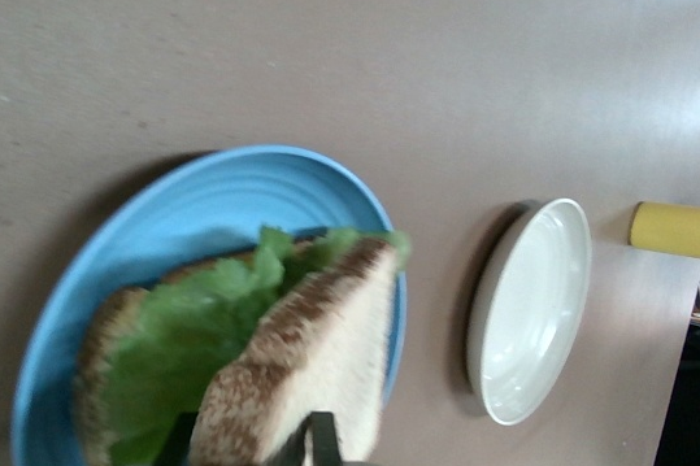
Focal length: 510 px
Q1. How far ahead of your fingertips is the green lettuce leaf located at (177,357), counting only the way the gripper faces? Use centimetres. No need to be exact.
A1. 2

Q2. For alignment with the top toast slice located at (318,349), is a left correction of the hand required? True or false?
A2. False.

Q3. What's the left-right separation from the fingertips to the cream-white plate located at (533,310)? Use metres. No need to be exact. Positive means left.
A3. -0.24

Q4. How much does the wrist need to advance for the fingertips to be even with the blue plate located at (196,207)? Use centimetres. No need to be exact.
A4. 5

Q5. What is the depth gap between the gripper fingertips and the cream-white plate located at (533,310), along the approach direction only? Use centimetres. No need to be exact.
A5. 31

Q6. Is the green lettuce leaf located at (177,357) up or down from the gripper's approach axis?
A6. up

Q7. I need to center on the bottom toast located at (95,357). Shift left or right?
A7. left

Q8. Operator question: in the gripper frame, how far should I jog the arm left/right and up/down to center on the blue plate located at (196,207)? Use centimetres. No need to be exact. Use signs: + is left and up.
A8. [3, 8]

